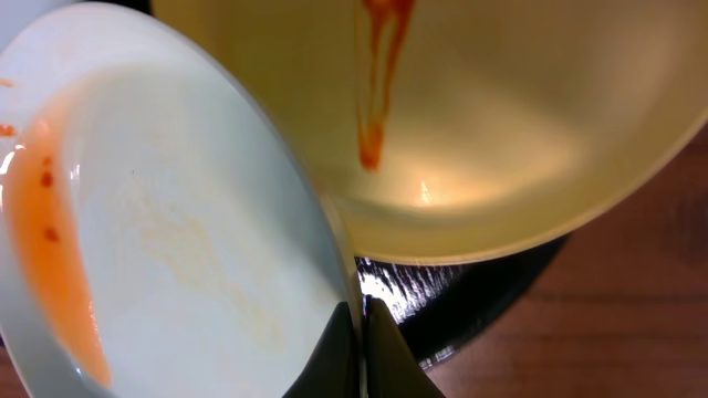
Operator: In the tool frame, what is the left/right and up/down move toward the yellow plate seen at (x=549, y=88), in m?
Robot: Right: 0.073 m / up: 0.053 m.
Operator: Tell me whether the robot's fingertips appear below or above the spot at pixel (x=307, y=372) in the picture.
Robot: Above.
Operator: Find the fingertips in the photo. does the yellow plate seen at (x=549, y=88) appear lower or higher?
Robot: Higher.
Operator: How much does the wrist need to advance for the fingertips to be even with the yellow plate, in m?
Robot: 0.066 m.
